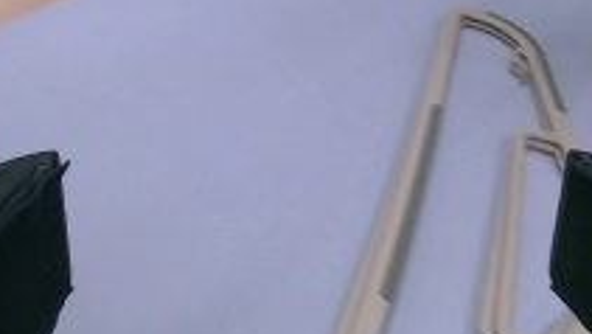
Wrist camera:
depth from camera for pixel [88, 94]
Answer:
15.0 in
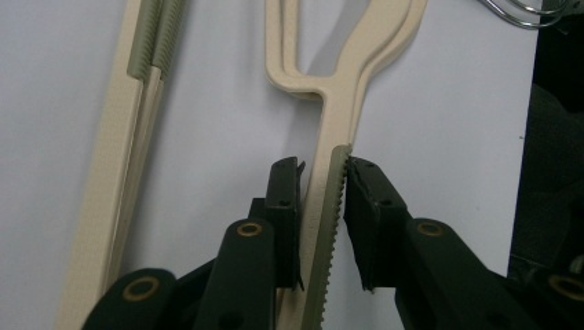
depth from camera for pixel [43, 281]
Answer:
3.8 in
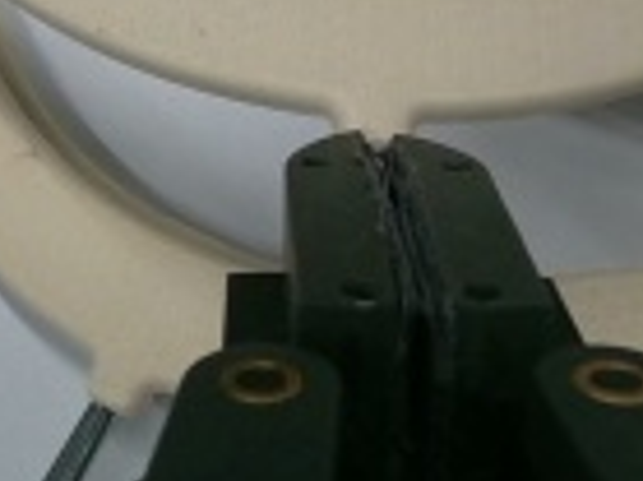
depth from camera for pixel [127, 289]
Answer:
4.7 in
